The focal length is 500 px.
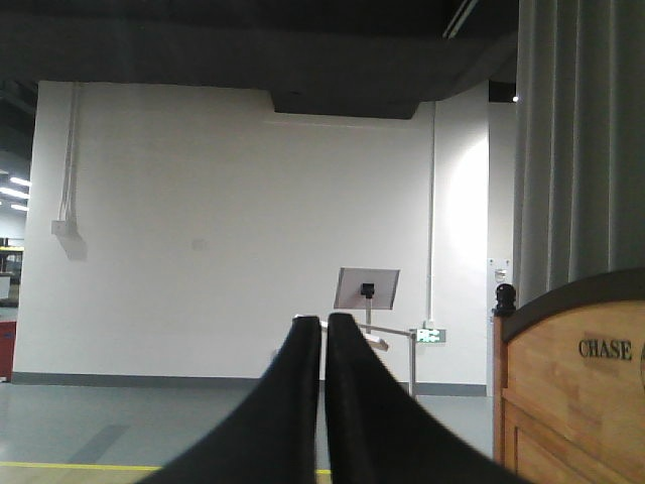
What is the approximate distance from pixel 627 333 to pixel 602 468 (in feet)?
0.924

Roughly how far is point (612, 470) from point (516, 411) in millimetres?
437

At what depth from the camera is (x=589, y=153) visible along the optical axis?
3.918ft

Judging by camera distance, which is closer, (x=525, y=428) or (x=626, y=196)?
(x=626, y=196)

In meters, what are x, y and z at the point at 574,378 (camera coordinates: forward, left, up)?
(1.096, -0.542, -0.333)

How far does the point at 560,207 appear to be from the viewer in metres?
1.296

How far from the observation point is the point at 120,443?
10.427ft

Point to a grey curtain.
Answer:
(579, 141)

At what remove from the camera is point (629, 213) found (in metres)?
1.070

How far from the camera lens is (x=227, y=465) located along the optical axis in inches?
2.37

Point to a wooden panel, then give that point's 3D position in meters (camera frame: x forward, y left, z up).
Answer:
(574, 394), at (1.093, -0.541, -0.367)

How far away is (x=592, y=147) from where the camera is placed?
3.901 feet

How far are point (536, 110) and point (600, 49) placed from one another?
246 millimetres

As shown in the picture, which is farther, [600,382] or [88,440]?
[88,440]

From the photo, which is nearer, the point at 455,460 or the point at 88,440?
the point at 455,460

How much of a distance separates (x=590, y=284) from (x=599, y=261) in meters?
0.119

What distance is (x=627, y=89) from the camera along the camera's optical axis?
43.60 inches

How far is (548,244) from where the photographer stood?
1321 millimetres

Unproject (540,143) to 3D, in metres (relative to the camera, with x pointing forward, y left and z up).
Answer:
(1.408, -0.603, 0.231)
